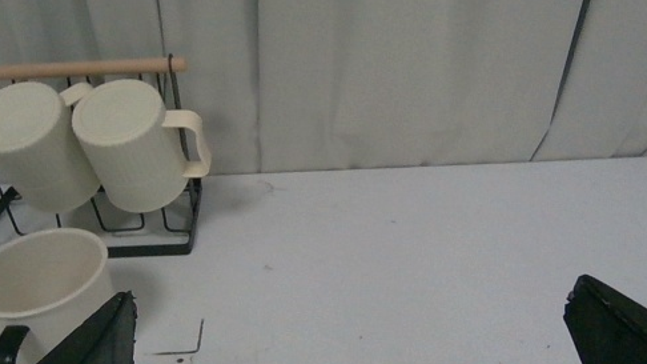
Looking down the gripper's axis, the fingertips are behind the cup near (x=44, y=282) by 247 mm.
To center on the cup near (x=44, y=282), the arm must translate left.
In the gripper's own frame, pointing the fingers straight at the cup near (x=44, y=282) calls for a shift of 203 mm to the left and 216 mm down.
